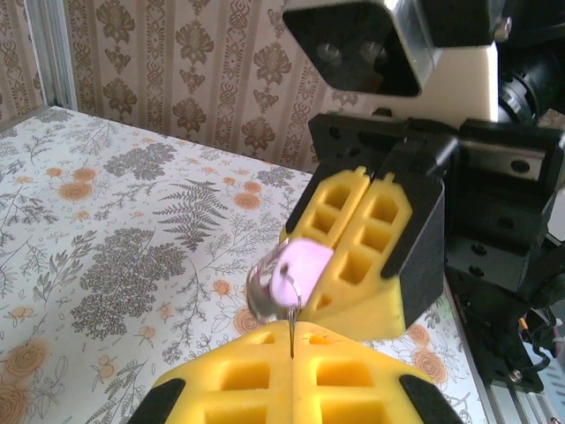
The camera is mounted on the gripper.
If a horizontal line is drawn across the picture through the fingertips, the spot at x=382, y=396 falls below it.
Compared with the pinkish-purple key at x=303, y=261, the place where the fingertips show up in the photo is lower.
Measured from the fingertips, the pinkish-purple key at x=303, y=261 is 1 inch away.
